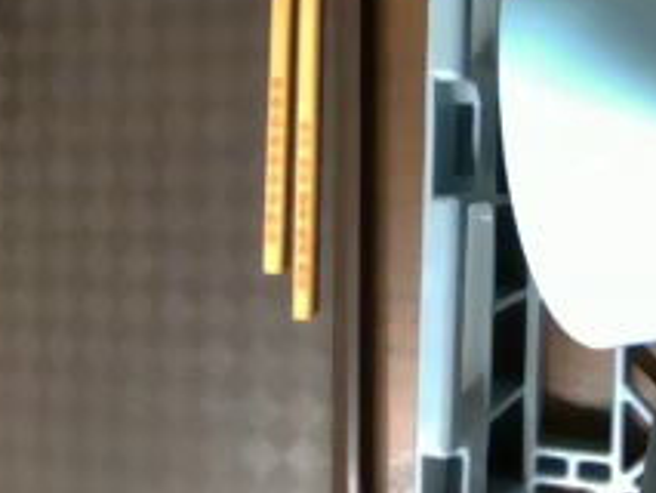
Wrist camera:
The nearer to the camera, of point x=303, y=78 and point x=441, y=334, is point x=441, y=334.
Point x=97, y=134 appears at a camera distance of 40.1 centimetres.
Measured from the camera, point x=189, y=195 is 38.7 centimetres away.
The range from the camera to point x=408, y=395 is 36.1 centimetres.
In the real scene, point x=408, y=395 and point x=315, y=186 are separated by 8.1 centimetres, point to point.
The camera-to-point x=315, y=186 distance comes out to 36.4 centimetres.
